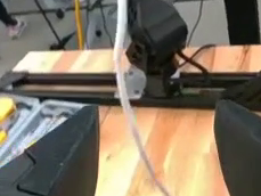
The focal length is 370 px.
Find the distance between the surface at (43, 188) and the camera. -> about 0.065 metres
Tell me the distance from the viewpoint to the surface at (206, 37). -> about 2.140 metres
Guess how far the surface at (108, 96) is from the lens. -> about 0.671 metres
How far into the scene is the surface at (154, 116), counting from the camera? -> about 0.620 metres
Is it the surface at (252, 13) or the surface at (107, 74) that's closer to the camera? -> the surface at (107, 74)
